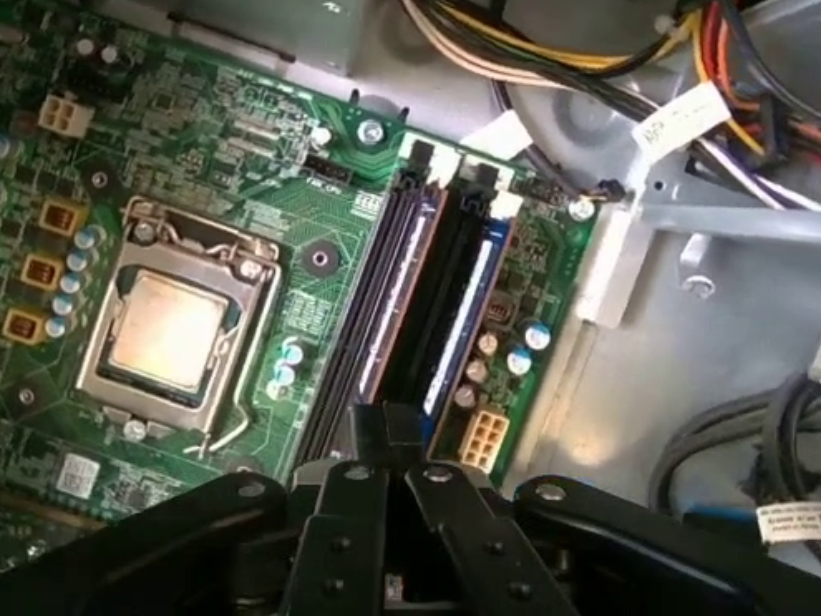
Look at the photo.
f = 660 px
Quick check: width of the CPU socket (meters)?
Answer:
0.051
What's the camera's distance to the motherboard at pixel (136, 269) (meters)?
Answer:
0.207
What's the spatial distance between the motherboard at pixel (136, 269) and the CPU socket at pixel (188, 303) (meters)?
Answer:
0.019
